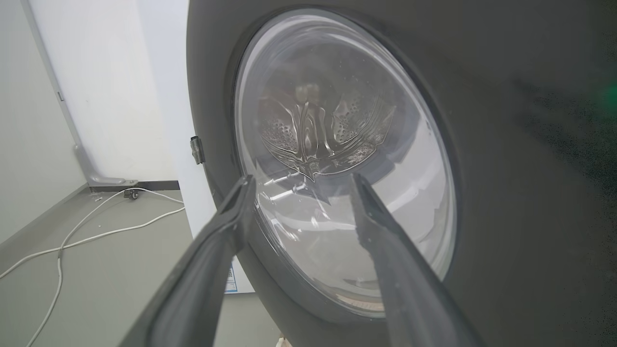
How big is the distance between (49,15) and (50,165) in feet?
1.807

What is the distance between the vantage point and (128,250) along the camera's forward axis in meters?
0.796

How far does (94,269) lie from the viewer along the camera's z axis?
2.362 feet

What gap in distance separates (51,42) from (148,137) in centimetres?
47.3

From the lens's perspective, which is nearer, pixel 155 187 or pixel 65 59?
pixel 65 59

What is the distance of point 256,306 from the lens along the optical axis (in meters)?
0.612

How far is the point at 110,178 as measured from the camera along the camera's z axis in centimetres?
106.2

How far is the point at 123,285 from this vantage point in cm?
67.6

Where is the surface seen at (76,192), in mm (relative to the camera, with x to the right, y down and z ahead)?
(-1012, 112, 1005)

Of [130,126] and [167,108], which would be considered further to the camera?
[130,126]

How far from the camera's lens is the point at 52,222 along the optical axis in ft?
2.935

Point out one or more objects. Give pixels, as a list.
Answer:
- washing machine door (506,193)

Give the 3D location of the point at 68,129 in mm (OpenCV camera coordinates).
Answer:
(-1006, -159, 958)

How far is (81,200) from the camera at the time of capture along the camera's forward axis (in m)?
1.041

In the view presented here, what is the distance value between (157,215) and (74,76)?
0.632 meters

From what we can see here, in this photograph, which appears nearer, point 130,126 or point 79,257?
point 79,257

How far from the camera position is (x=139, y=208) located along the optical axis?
100.0 centimetres

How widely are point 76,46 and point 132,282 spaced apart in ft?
2.854
